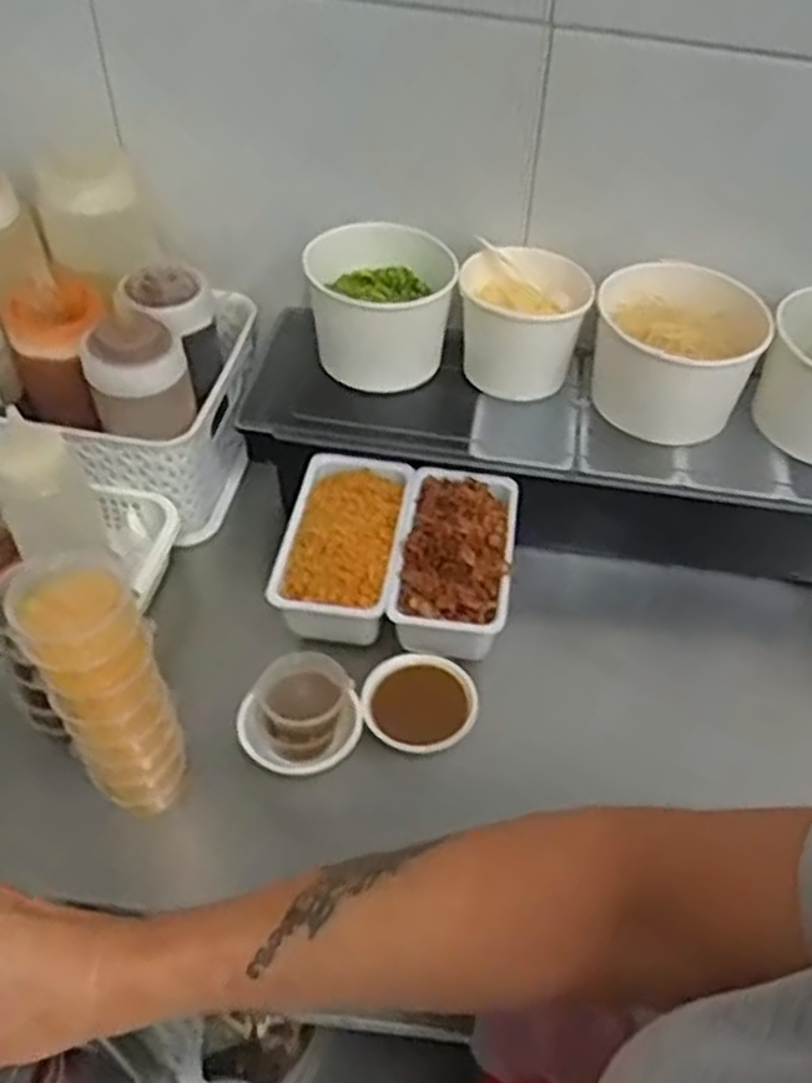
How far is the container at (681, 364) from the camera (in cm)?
66.6
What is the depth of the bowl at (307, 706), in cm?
54.6
